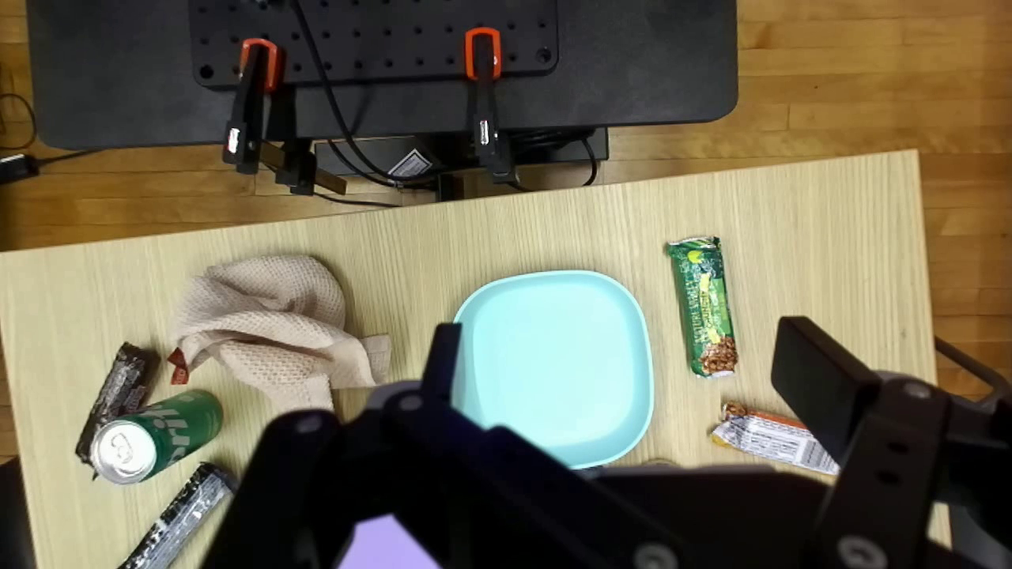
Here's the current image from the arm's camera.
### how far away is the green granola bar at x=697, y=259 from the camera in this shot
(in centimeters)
53.1 centimeters

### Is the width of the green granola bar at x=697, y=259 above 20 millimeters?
Yes

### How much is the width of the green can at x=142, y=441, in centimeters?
5.3 centimeters

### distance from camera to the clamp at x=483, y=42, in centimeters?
48.1 centimeters

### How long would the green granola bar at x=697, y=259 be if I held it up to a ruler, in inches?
5.1 inches

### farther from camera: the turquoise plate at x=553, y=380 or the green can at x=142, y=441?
The turquoise plate

